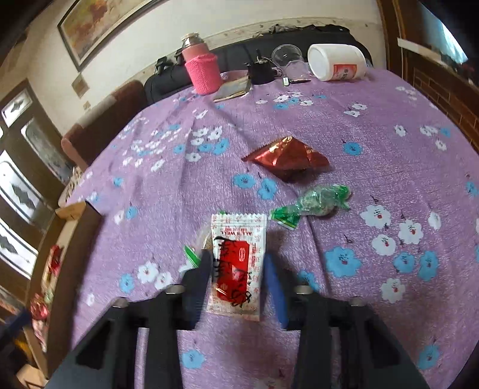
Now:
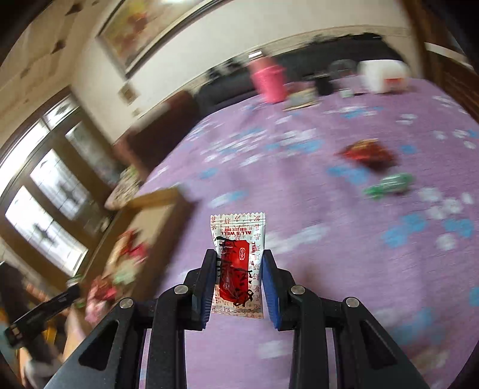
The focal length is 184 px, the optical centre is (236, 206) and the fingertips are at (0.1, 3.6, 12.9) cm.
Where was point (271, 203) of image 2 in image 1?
[161, 223]
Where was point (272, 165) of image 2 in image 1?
[172, 172]
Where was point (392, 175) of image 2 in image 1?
[322, 187]
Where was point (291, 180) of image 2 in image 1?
[186, 194]
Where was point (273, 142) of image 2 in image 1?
[184, 142]
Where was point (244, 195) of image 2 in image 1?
[138, 212]
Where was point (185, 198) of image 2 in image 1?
[97, 210]
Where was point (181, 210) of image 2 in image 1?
[94, 224]
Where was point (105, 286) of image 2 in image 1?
[40, 304]
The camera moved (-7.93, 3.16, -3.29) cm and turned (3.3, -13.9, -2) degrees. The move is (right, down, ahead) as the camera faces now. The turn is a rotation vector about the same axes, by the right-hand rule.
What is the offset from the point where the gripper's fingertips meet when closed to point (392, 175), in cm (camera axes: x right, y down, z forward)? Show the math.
In image 1: (322, 187)
Lens distortion: too large to triangulate
Depth ≈ 16.1 cm
Right of the camera ≈ 18.9 cm
Down from the camera ≈ -3.7 cm
Offset = (right, down, depth) − fingertips = (18.9, -3.7, 16.1) − (0.1, 3.6, 12.9) = (18.8, -7.3, 3.2) cm
Would closing now pinch that exact spot? no
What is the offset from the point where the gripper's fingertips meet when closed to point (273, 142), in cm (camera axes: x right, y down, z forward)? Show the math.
In image 1: (184, 142)
Lens distortion: too large to triangulate
Depth ≈ 31.7 cm
Right of the camera ≈ 6.8 cm
Down from the camera ≈ -11.7 cm
Offset = (right, down, depth) − fingertips = (6.8, -11.7, 31.7) − (0.1, 3.6, 12.9) = (6.7, -15.3, 18.8) cm
Would closing now pinch that exact spot? no
